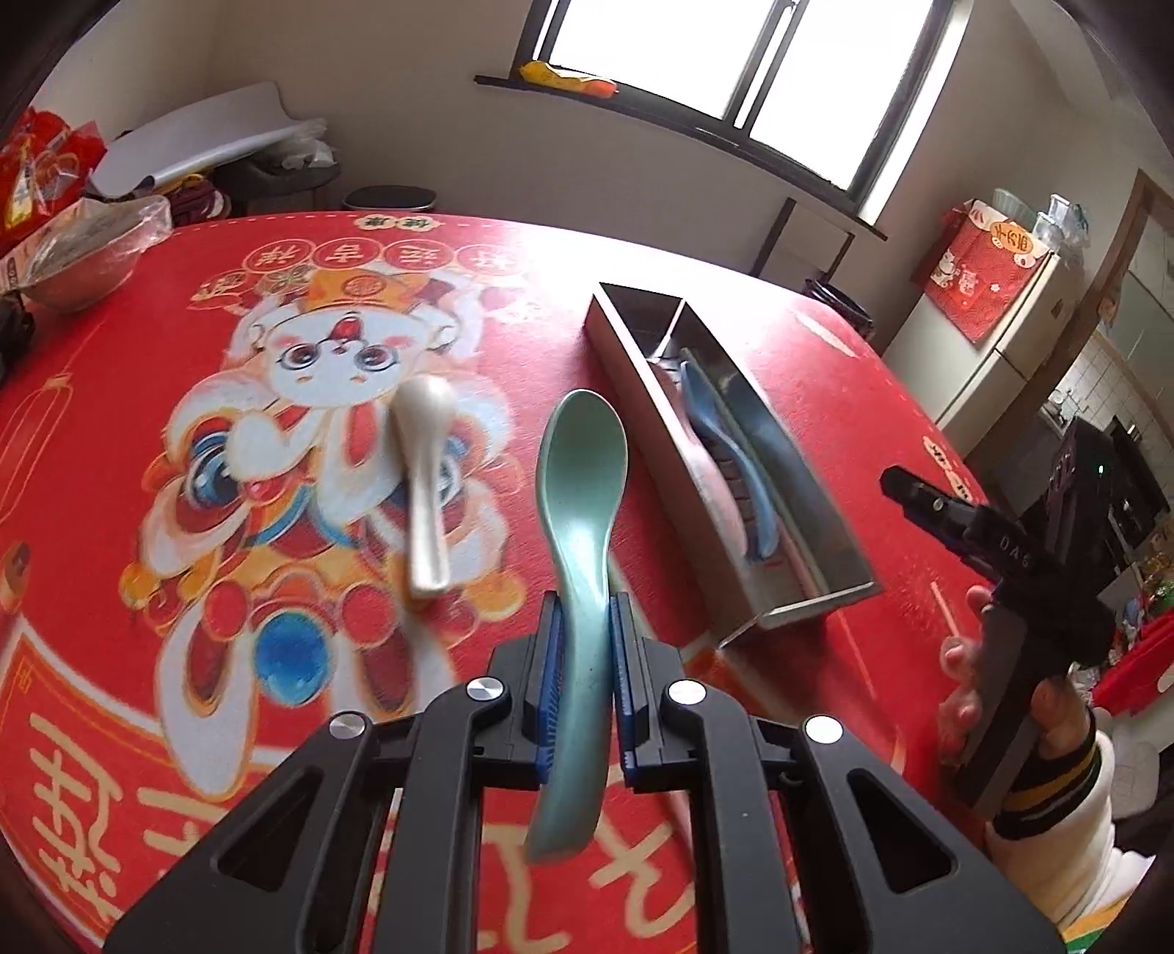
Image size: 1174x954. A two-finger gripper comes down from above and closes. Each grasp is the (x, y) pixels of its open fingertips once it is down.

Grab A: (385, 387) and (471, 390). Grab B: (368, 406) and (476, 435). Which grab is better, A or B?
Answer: B

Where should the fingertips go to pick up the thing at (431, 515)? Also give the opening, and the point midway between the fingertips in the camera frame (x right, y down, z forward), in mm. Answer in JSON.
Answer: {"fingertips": [[373, 432], [469, 440]], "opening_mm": 51, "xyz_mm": [-84, -27, 221]}

